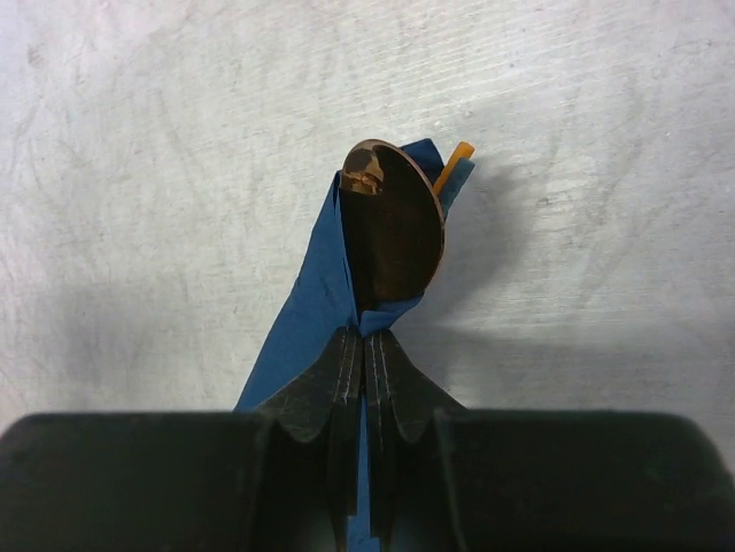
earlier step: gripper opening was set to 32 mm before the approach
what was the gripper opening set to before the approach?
32 mm
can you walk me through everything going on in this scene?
a dark two-fingered gripper reaches in from the bottom and its tips are closed at a blue item. the blue material sits around a dark brown, rounded hollow shape, with a short orange piece and a bluish-grey piece poking out behind it. it's all over a plain, scuffed pale grey surface.
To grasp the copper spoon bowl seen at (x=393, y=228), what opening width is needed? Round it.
1 inch.
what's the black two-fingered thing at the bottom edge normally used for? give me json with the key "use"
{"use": "gripping and picking up objects"}
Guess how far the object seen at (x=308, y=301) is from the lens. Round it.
6 inches.
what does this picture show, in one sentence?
a dark gripper with its fingertips together at a blue item with a brown hollow part, above a light grey scuffed surface.
